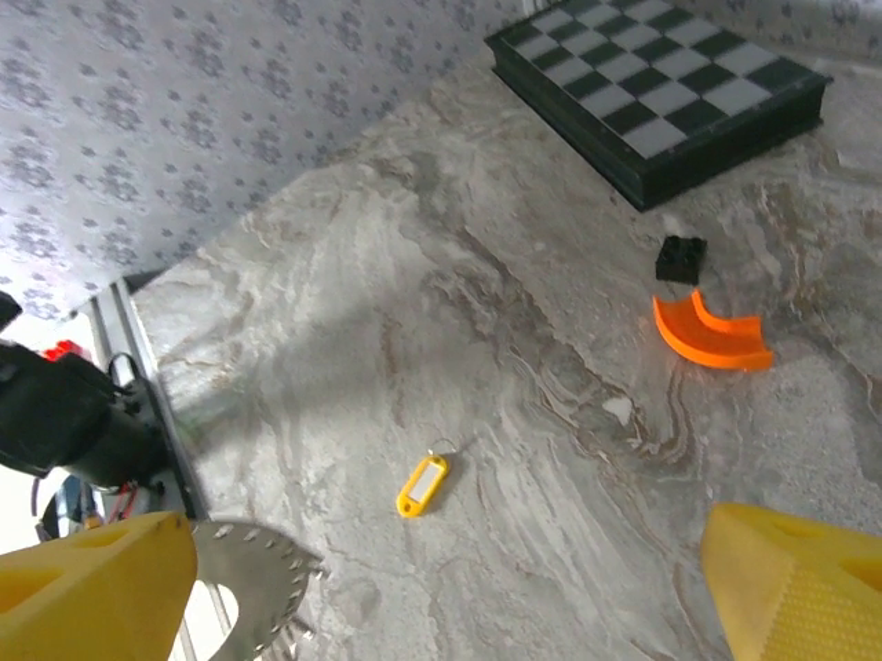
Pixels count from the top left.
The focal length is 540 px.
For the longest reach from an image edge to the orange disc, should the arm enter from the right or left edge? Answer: Left
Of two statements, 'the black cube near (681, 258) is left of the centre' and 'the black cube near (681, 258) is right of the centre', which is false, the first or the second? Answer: The first
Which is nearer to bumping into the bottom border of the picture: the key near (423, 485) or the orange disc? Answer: The key
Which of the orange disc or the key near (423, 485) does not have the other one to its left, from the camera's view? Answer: The key
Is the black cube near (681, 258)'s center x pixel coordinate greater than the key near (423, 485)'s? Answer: Yes
